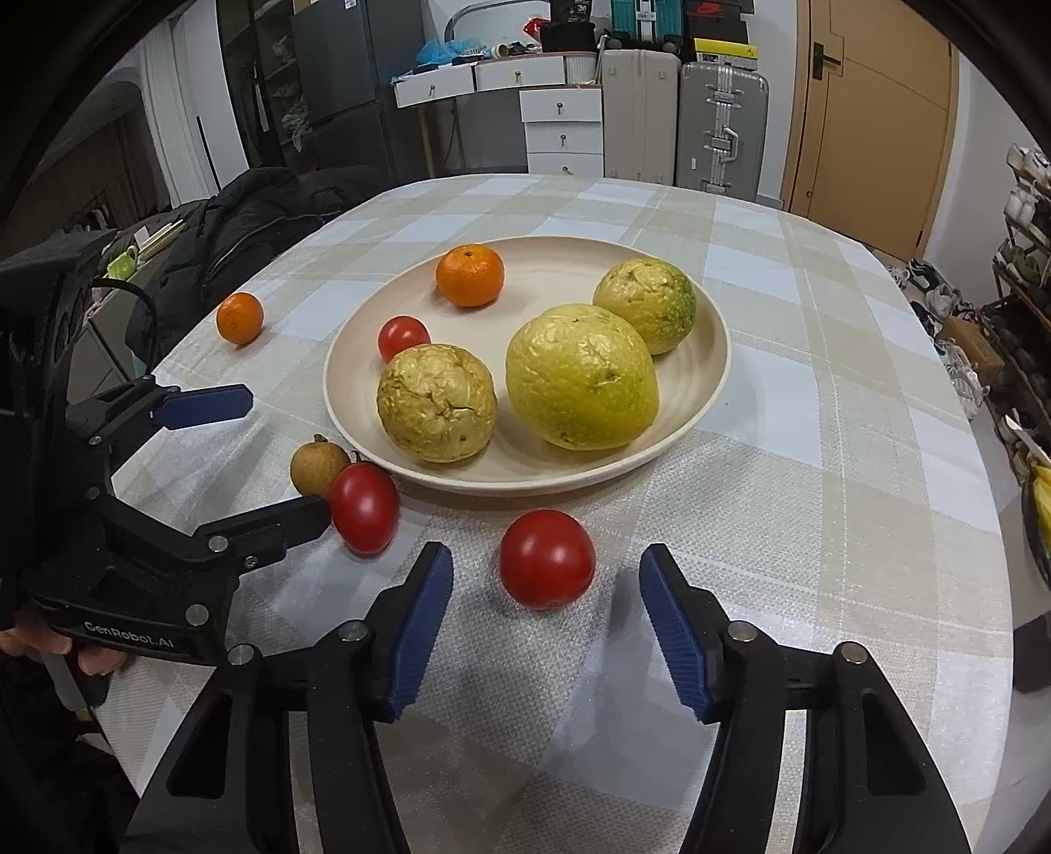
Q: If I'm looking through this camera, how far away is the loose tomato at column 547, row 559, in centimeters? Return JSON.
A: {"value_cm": 11.2}
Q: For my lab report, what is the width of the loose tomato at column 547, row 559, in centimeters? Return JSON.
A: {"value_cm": 2.9}
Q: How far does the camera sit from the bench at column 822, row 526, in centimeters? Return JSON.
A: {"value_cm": 13.6}
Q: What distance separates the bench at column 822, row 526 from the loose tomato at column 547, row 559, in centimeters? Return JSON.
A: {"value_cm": 11.6}
